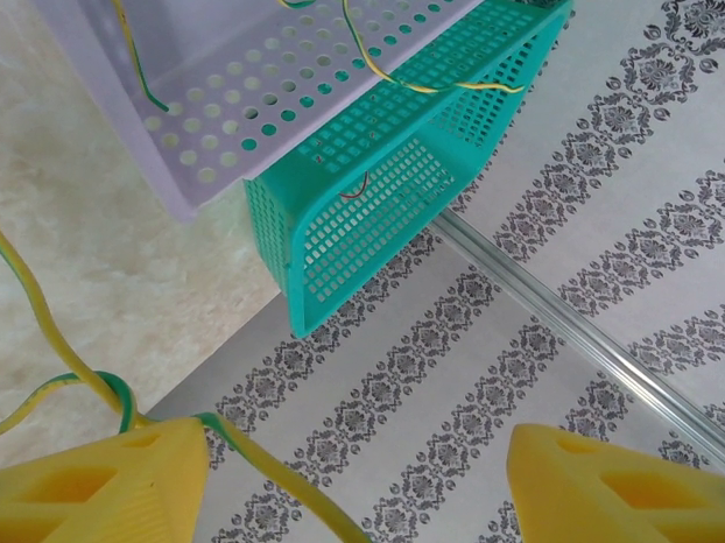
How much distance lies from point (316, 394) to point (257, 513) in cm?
18.1

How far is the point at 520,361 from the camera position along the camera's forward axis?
2.446 ft

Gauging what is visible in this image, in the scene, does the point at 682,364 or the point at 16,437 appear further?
the point at 682,364

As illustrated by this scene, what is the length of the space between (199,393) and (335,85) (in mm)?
551

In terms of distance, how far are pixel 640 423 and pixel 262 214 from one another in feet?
2.246

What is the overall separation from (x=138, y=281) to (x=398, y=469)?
1.535ft

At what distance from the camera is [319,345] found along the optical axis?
728mm

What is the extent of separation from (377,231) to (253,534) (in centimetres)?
44.4

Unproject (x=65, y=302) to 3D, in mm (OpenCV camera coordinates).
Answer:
(-215, 22, 326)

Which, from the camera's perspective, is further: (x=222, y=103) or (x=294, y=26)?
(x=294, y=26)

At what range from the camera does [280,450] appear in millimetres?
662

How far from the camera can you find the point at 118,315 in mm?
389

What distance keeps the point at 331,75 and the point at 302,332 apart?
10.89 inches

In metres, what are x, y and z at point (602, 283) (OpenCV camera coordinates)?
(0.350, 0.018, 0.673)

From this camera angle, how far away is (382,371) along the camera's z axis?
722 millimetres

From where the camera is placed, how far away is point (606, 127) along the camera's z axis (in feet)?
1.661

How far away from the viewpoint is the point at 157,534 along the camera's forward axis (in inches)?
2.83

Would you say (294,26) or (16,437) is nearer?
(294,26)

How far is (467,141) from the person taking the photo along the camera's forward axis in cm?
59.7

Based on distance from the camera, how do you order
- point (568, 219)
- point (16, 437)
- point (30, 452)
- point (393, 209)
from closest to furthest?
point (16, 437), point (30, 452), point (393, 209), point (568, 219)

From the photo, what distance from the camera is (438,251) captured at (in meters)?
0.814

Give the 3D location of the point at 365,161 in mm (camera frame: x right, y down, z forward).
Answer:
(2, -71, 298)

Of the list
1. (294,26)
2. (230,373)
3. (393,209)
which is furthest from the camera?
(230,373)
